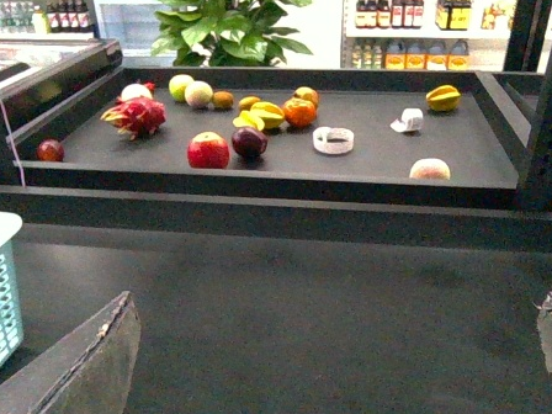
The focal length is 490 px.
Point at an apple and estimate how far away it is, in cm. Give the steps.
Pixel: (208, 150)
Edge pixels: (187, 150), (228, 150)
Apparent size = 228 - 187 = 41 px
Real size ~ 8.9 cm
Distance from the camera = focal length * real size / apparent size = 490 * 8.9 / 41 = 106.4 cm
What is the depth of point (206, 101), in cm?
144.0
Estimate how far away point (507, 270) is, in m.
0.798
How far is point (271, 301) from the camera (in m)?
0.751
